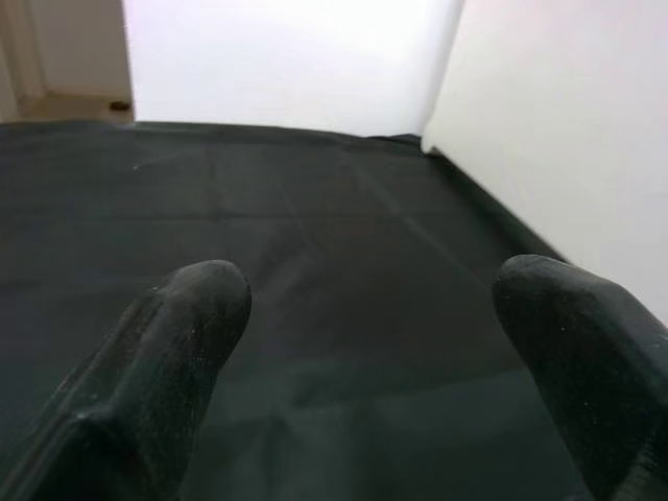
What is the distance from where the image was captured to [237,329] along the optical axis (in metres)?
0.095

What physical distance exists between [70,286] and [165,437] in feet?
0.898

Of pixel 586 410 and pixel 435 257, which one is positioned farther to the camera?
pixel 435 257

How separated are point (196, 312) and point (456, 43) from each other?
0.683m

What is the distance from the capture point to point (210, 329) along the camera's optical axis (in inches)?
3.11

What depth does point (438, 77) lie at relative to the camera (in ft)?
2.252

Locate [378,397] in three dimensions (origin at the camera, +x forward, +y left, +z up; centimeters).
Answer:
(24.3, -2.5, -8.5)

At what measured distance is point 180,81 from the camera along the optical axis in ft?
1.891

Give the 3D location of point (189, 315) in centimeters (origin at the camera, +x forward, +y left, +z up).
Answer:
(7.4, 2.5, -1.2)

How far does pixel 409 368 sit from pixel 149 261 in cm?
21.4

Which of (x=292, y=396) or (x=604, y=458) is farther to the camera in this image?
(x=292, y=396)

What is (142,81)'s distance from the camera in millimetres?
564

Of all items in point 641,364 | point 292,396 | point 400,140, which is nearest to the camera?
point 641,364

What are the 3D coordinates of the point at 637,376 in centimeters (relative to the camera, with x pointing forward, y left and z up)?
(6.0, -4.3, -1.8)

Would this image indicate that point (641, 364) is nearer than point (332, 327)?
Yes

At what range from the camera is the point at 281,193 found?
490 millimetres

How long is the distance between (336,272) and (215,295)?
27.5 cm

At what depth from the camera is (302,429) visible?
0.217 metres

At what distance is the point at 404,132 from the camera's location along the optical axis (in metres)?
0.717

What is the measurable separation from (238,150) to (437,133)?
0.316 m

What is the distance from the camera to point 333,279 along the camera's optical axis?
1.141 ft

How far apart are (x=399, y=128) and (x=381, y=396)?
1.811ft

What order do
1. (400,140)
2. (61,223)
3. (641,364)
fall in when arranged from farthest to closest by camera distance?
(400,140)
(61,223)
(641,364)
